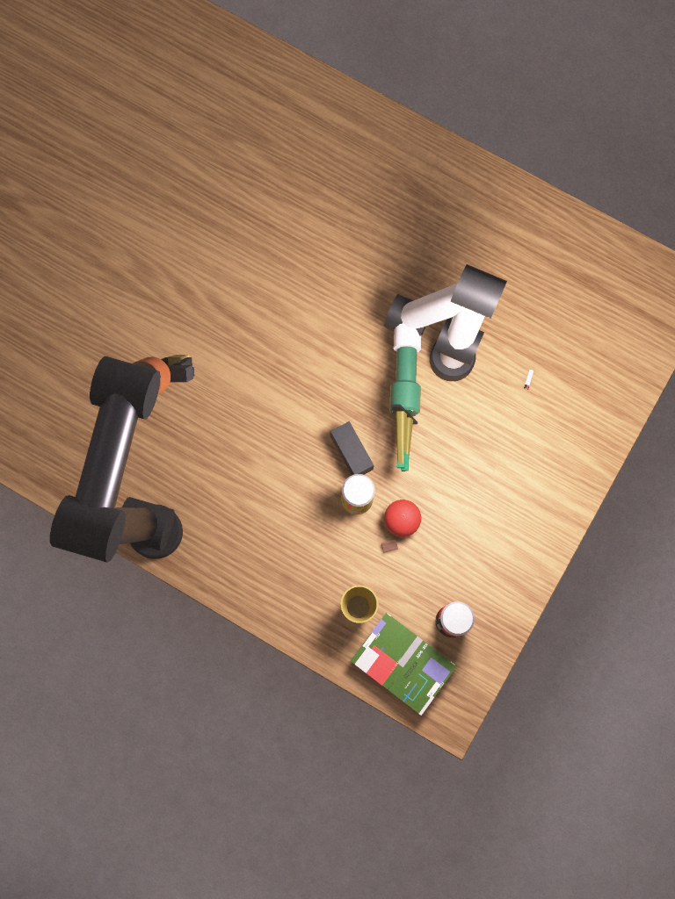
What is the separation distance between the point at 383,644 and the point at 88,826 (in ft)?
3.659

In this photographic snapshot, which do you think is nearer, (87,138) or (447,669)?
(447,669)

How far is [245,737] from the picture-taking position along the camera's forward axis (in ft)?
9.359

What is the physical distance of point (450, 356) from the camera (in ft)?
7.241

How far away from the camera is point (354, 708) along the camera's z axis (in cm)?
286.8

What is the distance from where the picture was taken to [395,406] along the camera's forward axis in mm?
2177

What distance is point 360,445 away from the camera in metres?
2.259

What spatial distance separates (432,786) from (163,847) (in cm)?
70.9

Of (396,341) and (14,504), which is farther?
(14,504)

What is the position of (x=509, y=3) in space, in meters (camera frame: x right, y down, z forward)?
(0.517, -1.344, 3.282)

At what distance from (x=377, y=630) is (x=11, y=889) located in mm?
1313

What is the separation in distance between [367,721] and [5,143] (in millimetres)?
1677

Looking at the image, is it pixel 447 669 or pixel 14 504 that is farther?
pixel 14 504

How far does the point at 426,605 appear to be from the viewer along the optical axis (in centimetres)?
224.7

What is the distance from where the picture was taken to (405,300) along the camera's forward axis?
89.19 inches

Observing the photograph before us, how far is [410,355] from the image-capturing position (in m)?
2.247

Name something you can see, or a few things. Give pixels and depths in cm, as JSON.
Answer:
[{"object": "cup", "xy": [359, 604], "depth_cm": 224.3}]

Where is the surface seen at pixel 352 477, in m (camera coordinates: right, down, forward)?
(0.029, 0.055, 2.176)
